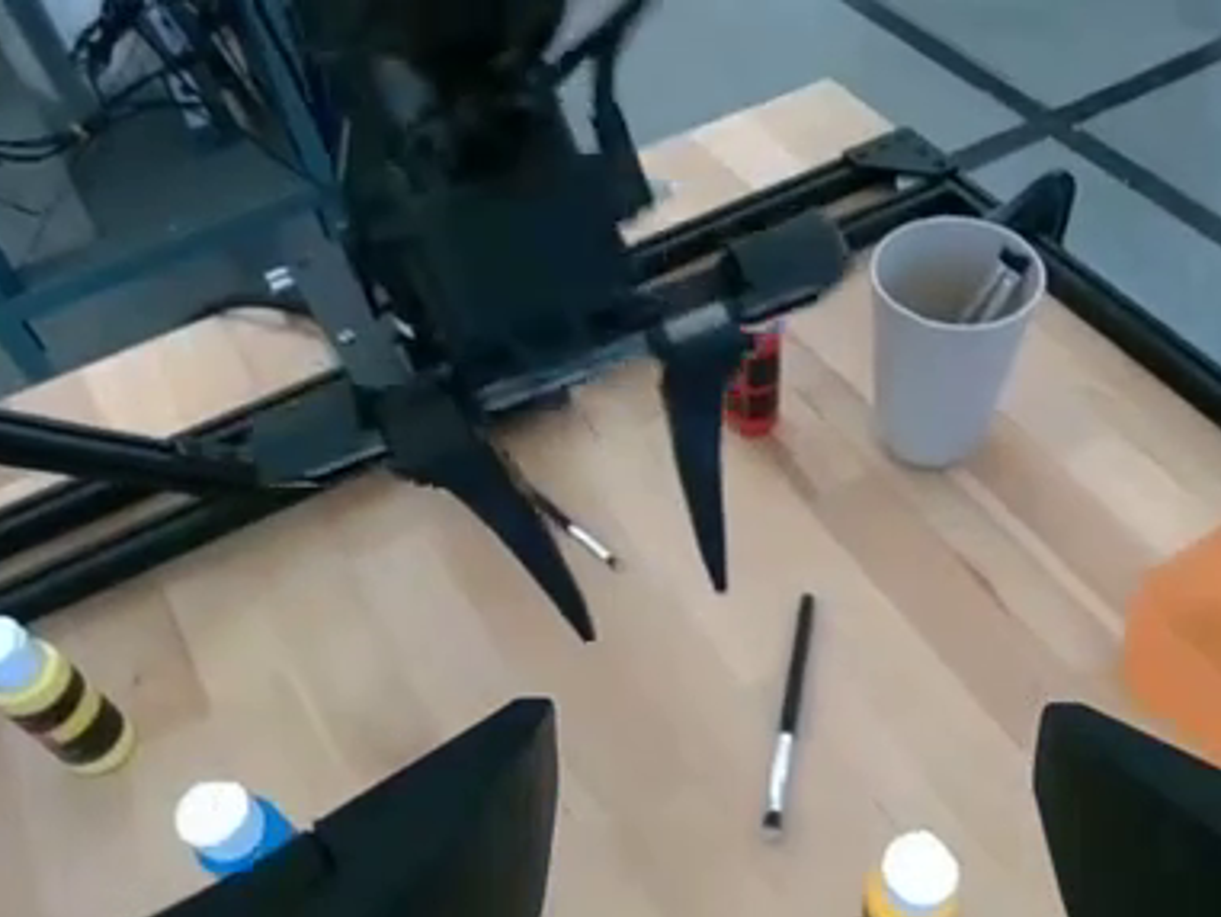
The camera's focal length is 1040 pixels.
**If the photo were rotated a quarter turn clockwise, would the cup end up nearer the top or bottom?**
Bottom.

**Does the cup lie within pixel columns width / 2 to width?**
Yes.

